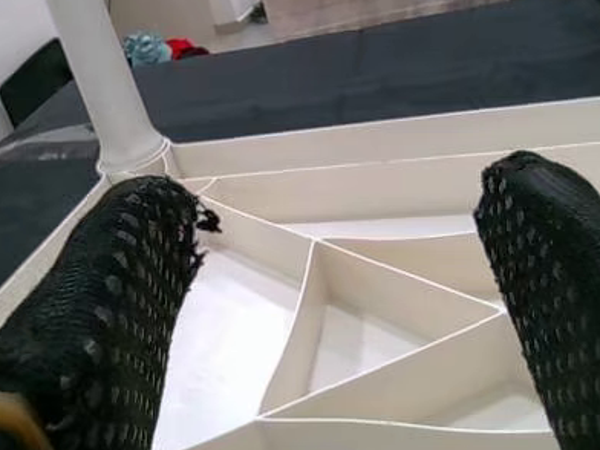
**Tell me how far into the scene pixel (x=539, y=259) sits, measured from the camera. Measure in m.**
Looks like 0.083 meters.

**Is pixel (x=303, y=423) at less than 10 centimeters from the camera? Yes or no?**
no

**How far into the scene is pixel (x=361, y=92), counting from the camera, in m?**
Looks like 0.515 meters.

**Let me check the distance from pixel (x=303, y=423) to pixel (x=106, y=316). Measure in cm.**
About 13.6 centimeters, straight-line.

